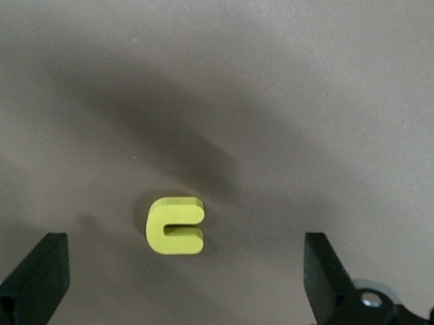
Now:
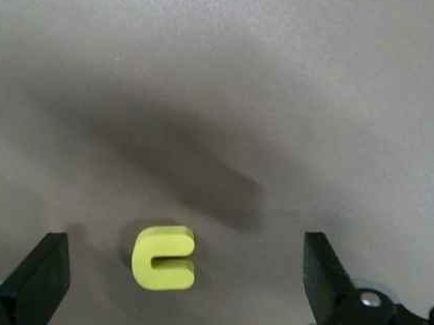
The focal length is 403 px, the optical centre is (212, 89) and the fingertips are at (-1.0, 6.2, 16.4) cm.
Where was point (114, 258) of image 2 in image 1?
[129, 224]
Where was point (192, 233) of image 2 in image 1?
[202, 204]
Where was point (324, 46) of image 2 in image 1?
[332, 31]
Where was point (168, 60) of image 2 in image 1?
[183, 42]
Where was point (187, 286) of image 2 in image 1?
[197, 251]
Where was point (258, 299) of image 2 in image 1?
[262, 264]
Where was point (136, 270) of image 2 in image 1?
[149, 236]
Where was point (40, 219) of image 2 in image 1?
[52, 193]
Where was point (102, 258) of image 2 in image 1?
[117, 225]
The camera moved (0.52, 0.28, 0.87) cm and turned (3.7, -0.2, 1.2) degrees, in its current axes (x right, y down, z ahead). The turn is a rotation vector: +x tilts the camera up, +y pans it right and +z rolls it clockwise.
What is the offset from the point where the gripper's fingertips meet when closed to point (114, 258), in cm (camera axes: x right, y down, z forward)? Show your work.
In image 1: (129, 224)
Lens distortion: small
With the camera's turn undone = (129, 224) rotated by (-3.7, 0.2, -1.2) degrees = (132, 255)
Disparity in x = 132 - 114 = 18 px
Pixels from centre = 132 - 212 = -80 px
Depth = (focal length · move right - pixels from centre · move ahead) / disparity = (403 · 0.52 - (-80) · 0.87) / 18 = (209.56 - (-69.6)) / 18 = 279.16 / 18 = 15.5 cm
Right of the camera = (x - centre x) · depth / focal length = (114 - 212) · 15.5 / 403 = -3.8 cm
Down from the camera = (y - centre y) · depth / focal length = (258 - 89) · 15.5 / 403 = 6.5 cm
From the fingertips = (right, down, depth) - fingertips = (-3.8, 6.5, 15.5) - (-1.0, 6.2, 16.4) = (-2.8, 0.3, -0.9) cm
Would closing now pinch that exact spot? maybe
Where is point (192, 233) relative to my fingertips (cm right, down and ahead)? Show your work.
In image 1: (202, 204)
Lens distortion: small
With the camera's turn undone = (202, 204) rotated by (-3.7, 0.2, -1.2) degrees = (206, 233)
Disparity in x = 206 - 192 = 14 px
Pixels from centre = 206 - 212 = -6 px
Depth = (focal length · move right - pixels from centre · move ahead) / disparity = (403 · 0.52 - (-6) · 0.87) / 14 = (209.56 - (-5.22)) / 14 = 214.78 / 14 = 15.3 cm
Right of the camera = (x - centre x) · depth / focal length = (192 - 212) · 15.3 / 403 = -0.8 cm
Down from the camera = (y - centre y) · depth / focal length = (233 - 89) · 15.3 / 403 = 5.5 cm
From the fingertips = (right, down, depth) - fingertips = (-0.8, 5.5, 15.3) - (-1.0, 6.2, 16.4) = (0.2, -0.7, -1.1) cm
Would closing now pinch that exact spot? yes
